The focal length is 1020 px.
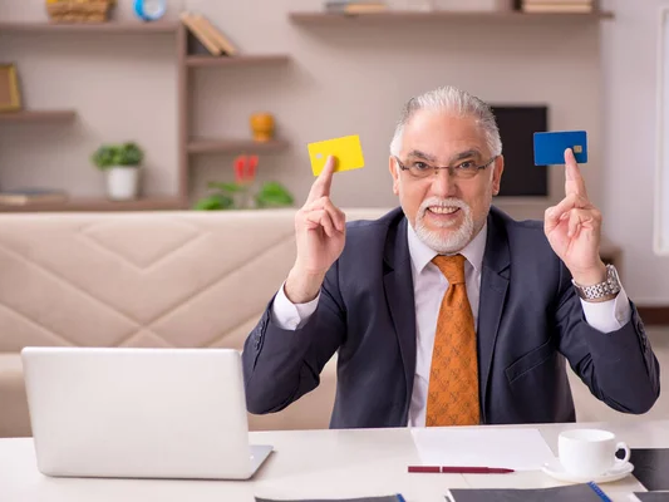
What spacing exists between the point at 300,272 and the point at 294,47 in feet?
13.0

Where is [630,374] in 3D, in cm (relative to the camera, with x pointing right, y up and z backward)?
(51, -21, -174)

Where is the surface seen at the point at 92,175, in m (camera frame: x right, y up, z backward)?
(-1.32, 0.41, -5.59)

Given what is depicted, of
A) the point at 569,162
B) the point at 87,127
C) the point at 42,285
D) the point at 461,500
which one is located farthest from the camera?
the point at 87,127

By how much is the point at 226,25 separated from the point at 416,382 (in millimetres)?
3957

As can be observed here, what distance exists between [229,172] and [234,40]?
2.35 feet

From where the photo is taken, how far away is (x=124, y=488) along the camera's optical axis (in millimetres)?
1428

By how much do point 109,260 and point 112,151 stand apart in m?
2.30

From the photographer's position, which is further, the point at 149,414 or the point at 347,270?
the point at 347,270

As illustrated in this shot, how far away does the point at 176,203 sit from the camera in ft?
17.7

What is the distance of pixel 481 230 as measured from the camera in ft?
6.53

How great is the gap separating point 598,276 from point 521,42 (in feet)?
13.6

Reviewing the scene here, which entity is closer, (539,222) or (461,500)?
(461,500)

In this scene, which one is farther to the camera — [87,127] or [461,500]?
[87,127]

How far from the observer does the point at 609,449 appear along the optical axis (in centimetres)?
142

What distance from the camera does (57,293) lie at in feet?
10.6

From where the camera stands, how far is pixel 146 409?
143cm

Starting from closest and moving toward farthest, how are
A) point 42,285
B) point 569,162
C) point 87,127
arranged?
point 569,162
point 42,285
point 87,127

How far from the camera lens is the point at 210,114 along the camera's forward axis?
5.61m

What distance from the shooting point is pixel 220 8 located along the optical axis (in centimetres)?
554

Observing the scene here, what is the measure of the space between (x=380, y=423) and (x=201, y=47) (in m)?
3.87

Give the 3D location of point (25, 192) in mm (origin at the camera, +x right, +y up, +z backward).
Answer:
(-1607, 304, -5343)

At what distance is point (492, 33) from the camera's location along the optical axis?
563 centimetres
